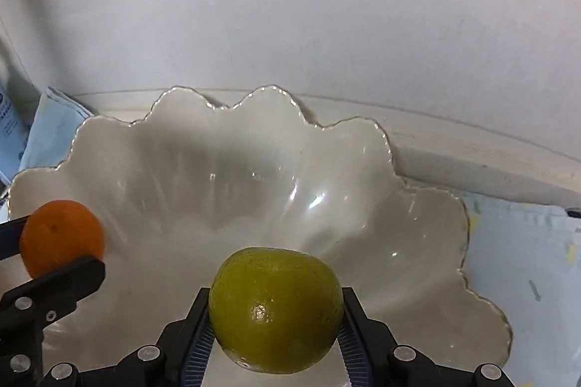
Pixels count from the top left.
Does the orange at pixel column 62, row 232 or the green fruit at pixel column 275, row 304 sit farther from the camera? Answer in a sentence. Depth comparison of the orange at pixel column 62, row 232 and the green fruit at pixel column 275, row 304: the farther is the orange.
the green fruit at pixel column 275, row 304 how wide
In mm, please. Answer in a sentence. Edge to edge, the green fruit at pixel column 275, row 304 spans 43 mm.
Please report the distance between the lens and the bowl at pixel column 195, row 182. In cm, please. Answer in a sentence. The depth of the bowl at pixel column 195, row 182 is 19.4 cm.
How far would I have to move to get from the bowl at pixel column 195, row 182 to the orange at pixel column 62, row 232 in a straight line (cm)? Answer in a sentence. The straight-line distance between the bowl at pixel column 195, row 182 and the orange at pixel column 62, row 232 is 9.7 cm.
